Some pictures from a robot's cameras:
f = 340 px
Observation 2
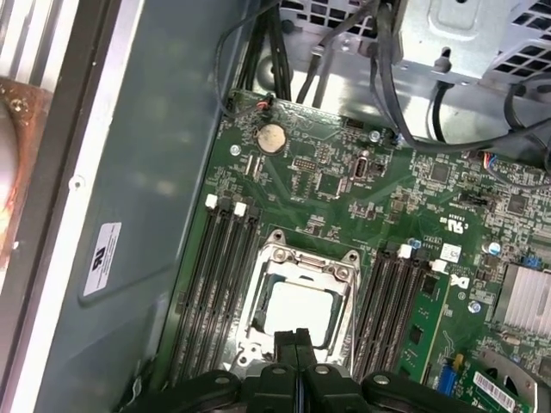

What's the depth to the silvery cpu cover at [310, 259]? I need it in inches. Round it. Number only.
9
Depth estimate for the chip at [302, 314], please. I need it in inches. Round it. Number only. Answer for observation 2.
9
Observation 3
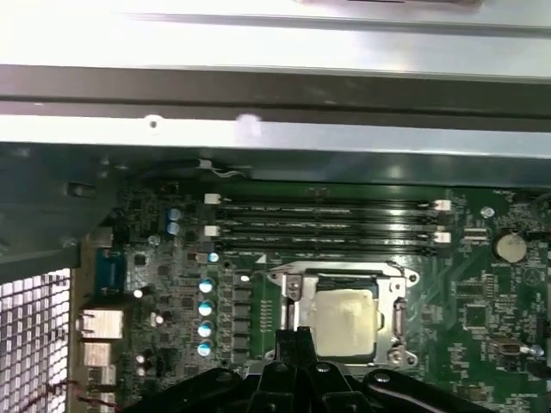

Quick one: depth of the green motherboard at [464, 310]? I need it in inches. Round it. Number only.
9
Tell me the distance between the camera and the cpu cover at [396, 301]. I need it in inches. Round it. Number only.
9
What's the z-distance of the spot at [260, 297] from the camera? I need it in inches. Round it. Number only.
9
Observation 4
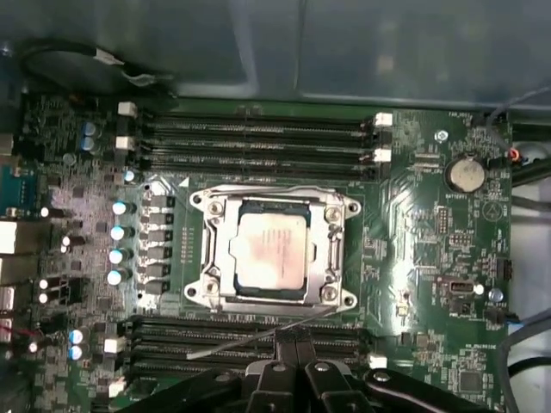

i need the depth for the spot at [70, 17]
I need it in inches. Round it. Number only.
5
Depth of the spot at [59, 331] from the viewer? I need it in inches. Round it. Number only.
8
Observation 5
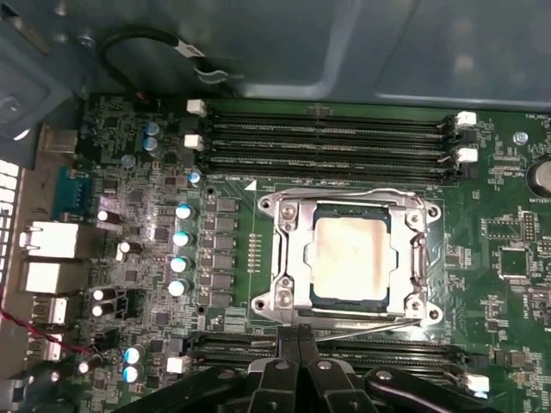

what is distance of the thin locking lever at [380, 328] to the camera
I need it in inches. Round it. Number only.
7
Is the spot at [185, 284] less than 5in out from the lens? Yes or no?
No.
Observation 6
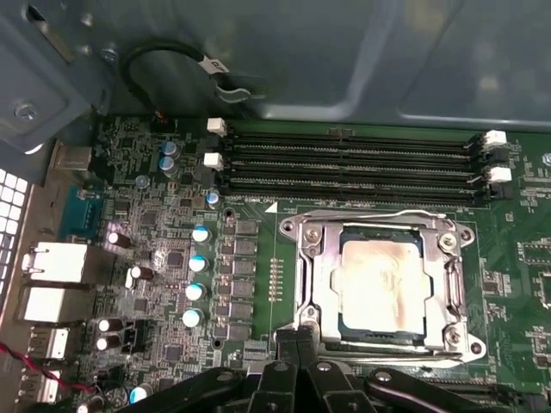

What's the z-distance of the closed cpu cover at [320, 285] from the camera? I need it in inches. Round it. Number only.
7
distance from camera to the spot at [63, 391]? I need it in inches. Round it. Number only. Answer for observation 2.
5
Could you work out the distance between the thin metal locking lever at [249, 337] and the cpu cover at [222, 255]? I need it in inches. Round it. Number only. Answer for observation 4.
2
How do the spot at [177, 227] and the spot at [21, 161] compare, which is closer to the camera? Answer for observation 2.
spot at [177, 227]
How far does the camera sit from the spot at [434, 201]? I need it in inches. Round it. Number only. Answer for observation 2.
10
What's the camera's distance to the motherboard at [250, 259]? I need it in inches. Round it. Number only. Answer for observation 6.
7
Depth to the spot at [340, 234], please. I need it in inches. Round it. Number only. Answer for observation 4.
8
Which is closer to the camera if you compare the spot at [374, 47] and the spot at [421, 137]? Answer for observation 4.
spot at [374, 47]
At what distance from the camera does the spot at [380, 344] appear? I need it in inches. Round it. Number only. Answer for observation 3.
9
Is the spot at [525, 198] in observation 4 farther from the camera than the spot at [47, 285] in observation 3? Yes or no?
Yes.
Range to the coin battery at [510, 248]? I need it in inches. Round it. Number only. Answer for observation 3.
9
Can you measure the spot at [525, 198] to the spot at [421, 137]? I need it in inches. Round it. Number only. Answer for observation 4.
3
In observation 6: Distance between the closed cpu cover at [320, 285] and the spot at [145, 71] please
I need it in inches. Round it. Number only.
5
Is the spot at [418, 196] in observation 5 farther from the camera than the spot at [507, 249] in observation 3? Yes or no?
No.
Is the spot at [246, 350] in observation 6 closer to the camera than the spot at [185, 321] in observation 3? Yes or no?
Yes.
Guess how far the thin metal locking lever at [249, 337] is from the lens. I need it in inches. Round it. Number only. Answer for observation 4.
8
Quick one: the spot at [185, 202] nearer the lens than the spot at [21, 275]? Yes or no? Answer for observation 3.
No.
